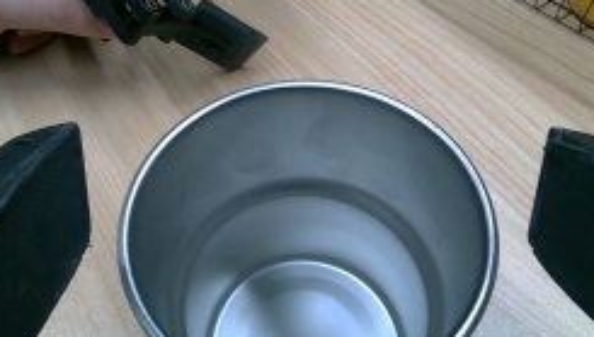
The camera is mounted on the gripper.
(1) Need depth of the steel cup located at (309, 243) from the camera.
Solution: 171mm
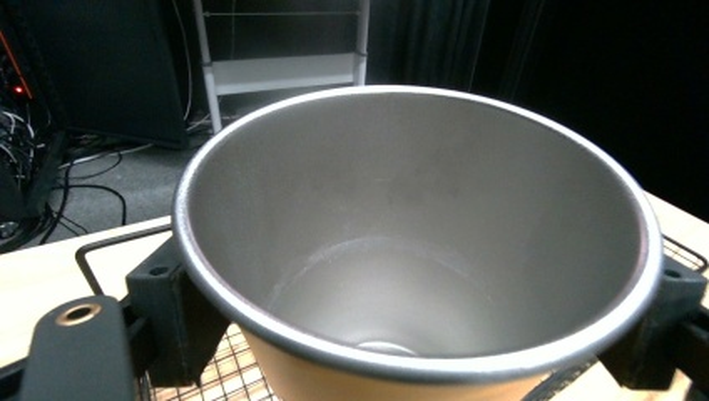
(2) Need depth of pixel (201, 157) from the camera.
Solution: 70mm
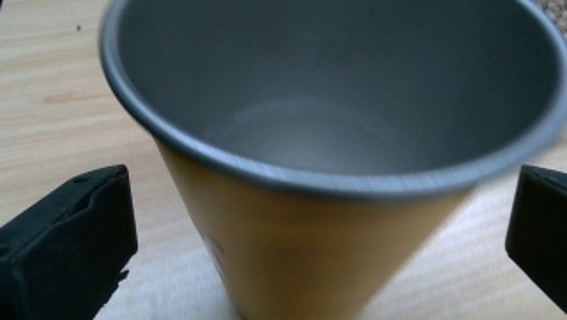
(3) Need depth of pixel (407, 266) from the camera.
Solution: 164mm
